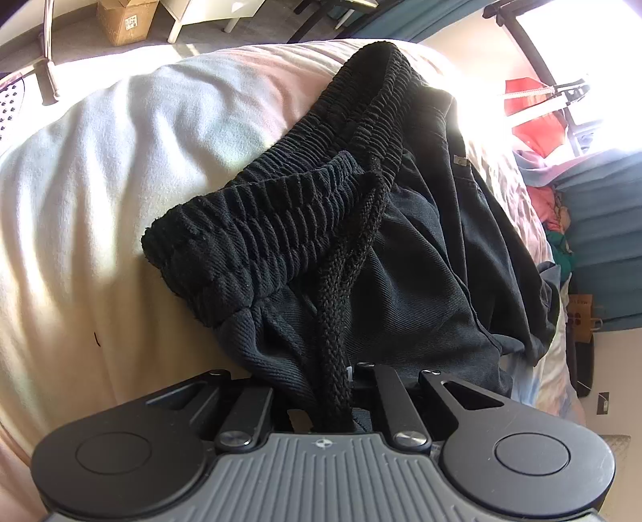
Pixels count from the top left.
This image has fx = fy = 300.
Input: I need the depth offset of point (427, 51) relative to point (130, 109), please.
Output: 37.3 centimeters
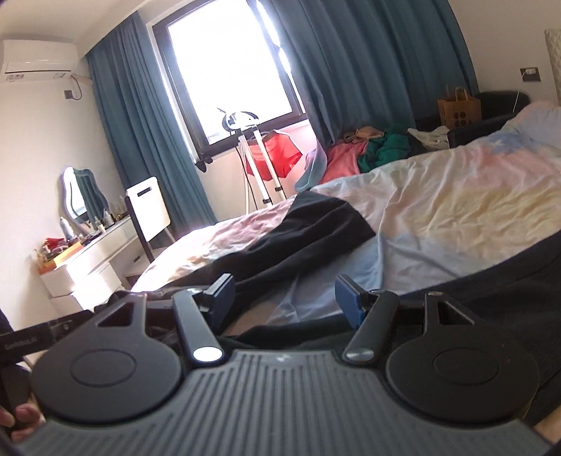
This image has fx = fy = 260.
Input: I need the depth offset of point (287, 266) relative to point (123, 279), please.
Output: -125.5 centimeters
